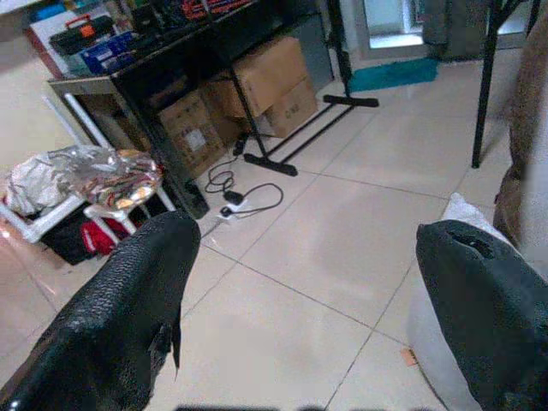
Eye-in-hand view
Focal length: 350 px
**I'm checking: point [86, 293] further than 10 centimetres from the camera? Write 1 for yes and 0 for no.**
0

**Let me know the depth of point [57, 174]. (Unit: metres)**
around 1.471 metres

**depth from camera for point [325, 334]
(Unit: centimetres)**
around 98.2 centimetres

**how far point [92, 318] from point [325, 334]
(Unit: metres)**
around 1.002 metres

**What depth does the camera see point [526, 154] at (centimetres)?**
around 65.6 centimetres

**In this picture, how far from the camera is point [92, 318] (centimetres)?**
around 5.7 centimetres

